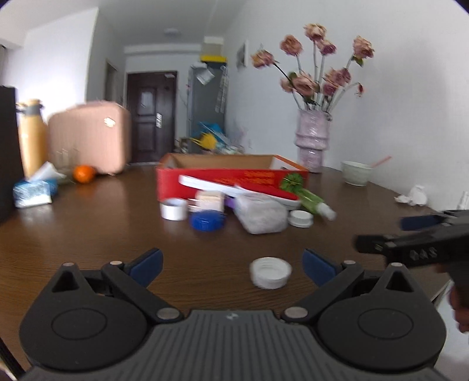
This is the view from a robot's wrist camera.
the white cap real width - 0.044 metres.
